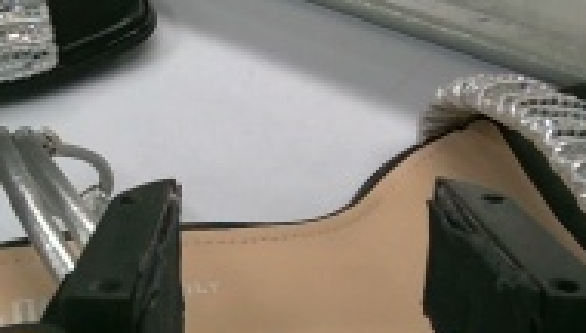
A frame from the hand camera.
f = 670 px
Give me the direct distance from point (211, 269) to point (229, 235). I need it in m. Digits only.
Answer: 0.013
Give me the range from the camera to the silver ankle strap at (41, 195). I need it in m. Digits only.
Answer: 0.131
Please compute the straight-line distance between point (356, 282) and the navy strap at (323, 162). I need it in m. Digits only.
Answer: Not in the image.
